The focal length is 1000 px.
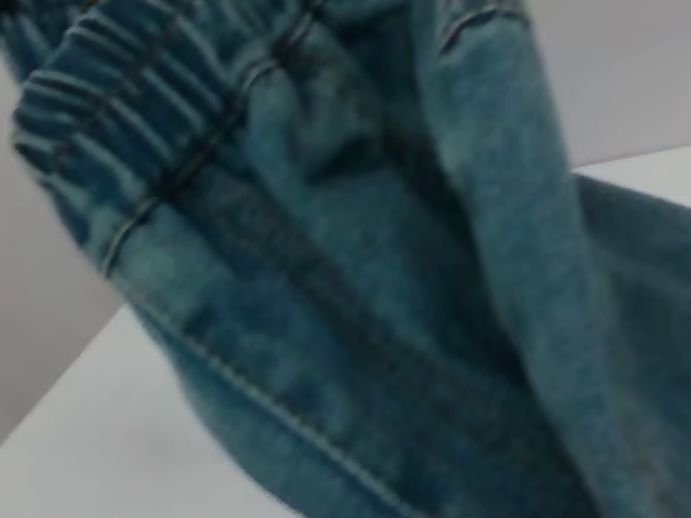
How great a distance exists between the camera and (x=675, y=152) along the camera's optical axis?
1.403ft

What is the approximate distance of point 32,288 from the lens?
767 millimetres

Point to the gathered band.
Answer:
[175,60]

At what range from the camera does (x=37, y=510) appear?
0.55 meters

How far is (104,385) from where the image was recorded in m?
0.63

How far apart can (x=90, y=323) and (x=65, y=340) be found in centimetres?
4.6

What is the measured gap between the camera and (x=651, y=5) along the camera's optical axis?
0.37m

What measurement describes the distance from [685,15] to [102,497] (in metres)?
0.35

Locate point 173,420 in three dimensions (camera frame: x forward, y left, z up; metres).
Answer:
(0.531, 0.091, -0.086)

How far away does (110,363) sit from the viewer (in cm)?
64.6

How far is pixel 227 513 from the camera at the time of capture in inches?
17.04

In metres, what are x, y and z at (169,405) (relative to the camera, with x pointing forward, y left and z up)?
(0.547, 0.097, -0.080)

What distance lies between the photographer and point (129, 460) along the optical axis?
20.85 inches
